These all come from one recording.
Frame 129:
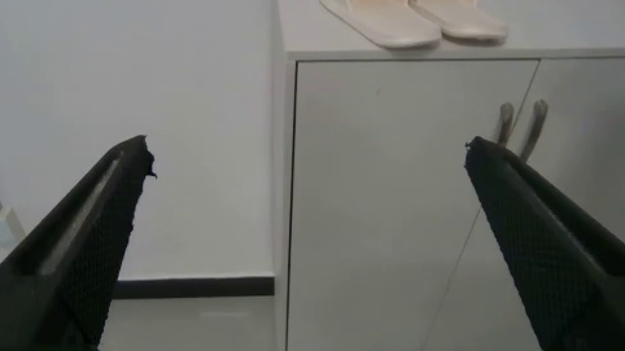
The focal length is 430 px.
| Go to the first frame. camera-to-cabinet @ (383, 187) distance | 50 cm |
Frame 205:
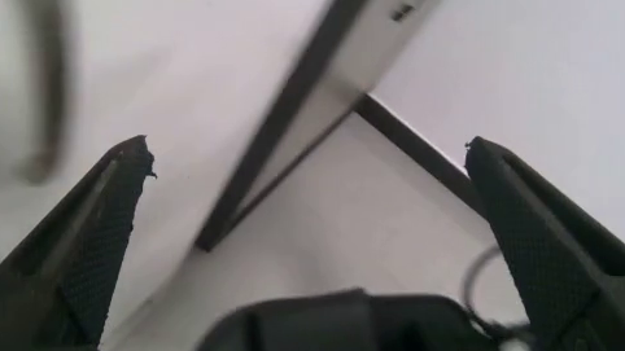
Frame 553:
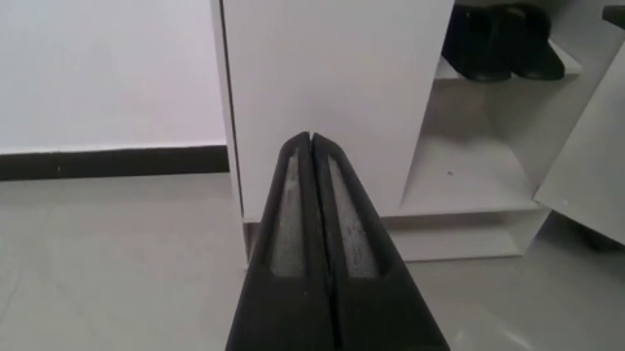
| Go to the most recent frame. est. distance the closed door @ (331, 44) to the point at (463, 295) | 49 cm |
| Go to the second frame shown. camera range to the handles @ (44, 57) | 12 cm |
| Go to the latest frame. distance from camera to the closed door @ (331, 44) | 44 cm |
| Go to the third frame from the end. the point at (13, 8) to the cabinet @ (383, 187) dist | 58 cm |
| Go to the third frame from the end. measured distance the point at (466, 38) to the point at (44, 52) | 59 cm |
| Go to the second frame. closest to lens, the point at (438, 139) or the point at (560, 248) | the point at (560, 248) |
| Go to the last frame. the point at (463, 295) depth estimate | 72 cm |
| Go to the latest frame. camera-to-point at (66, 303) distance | 64 cm |
